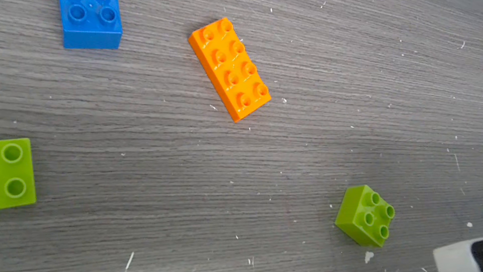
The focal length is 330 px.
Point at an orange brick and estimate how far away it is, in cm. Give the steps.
Position in the image: (219, 49)
Endpoints: (206, 26), (254, 110)
Apparent span = sqrt((254 - 206)**2 + (110 - 26)**2) = 97 px
Physical span ~ 6.2 cm
Depth = focal length * physical span / apparent span = 330 * 6.2 / 97 = 21.1 cm
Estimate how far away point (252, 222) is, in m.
0.224
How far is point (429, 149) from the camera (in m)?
0.317
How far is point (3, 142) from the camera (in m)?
0.164
